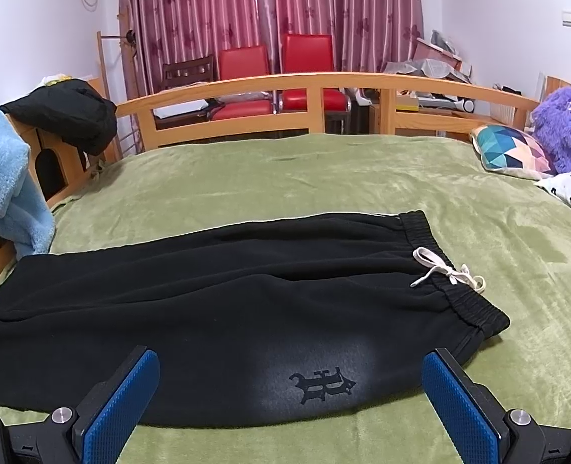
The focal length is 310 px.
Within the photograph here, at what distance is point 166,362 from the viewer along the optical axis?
1.160ft

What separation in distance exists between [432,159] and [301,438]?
3.039 ft

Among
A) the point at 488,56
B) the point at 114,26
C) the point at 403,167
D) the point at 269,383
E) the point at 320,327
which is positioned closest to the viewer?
the point at 269,383

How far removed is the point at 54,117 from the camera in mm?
681

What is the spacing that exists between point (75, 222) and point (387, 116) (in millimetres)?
1126

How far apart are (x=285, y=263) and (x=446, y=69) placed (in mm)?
2008

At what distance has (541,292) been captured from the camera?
401mm

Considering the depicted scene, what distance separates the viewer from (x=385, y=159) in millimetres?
921

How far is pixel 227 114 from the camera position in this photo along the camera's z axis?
177.8 centimetres

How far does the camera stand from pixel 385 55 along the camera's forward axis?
2.13 meters

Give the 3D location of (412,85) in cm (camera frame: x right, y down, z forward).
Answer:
(46.6, -56.0, 99.4)

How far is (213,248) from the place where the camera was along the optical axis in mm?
545

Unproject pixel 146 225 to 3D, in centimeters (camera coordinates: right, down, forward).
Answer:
(-33.2, -2.1, 68.6)

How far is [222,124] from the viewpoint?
3.660 feet

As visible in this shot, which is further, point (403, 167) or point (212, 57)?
point (212, 57)

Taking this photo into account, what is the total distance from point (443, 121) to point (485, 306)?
978mm

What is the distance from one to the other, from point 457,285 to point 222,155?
2.739 ft

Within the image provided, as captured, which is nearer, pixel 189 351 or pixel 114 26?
pixel 189 351

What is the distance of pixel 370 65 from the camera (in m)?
2.19

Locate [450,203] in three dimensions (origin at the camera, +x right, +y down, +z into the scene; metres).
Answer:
(0.400, -0.077, 0.674)

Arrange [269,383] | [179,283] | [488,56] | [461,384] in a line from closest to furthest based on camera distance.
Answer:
[461,384] < [269,383] < [179,283] < [488,56]

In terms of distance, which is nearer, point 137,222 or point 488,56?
point 137,222

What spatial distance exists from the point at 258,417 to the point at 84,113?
37.17 inches
